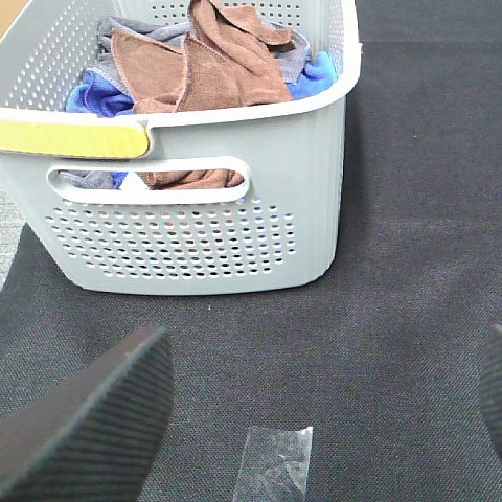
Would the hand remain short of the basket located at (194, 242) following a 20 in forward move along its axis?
no
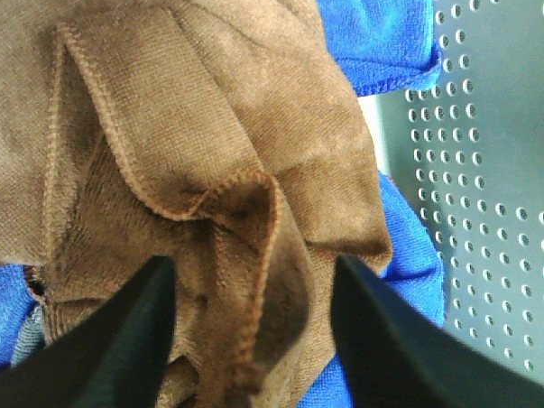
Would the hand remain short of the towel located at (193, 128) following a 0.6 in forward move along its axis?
yes
